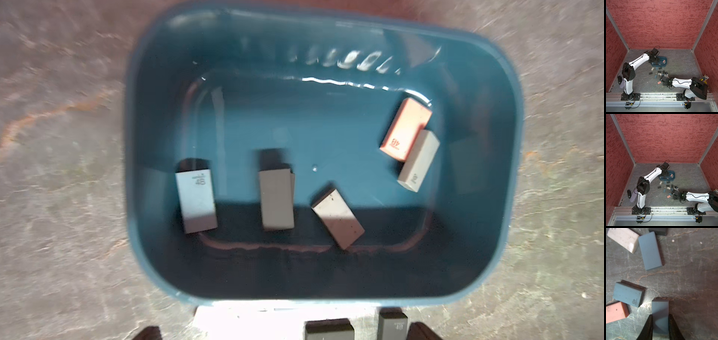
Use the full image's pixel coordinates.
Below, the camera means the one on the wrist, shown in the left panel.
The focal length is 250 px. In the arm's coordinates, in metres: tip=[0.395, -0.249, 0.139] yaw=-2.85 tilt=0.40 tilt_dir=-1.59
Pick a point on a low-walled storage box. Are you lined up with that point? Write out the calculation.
Low-walled storage box: pixel (131, 127)
Spot straight below the gripper: (266, 244)
Gap right in the picture: about -0.075 m
Gap up in the picture: about 0.081 m
Picture right, in the arm's axes = (cos(yaw), sin(yaw)) = (cos(-2.85), sin(-2.85)) = (-0.958, -0.287)
Picture up, in the arm's axes = (-sin(yaw), cos(yaw)) = (0.287, -0.958)
Move = gap right * picture right + gap up * picture up = -0.075 * (-0.958, -0.287) + 0.081 * (0.287, -0.958) = (0.095, -0.056) m
Goal = tip + move = (0.395, -0.249) + (0.095, -0.056) = (0.490, -0.305) m
Length of the move = sqrt(0.095^2 + (-0.056)^2) = 0.110 m
Lined up (within 0.02 m)? 0.110 >= 0.02, so no
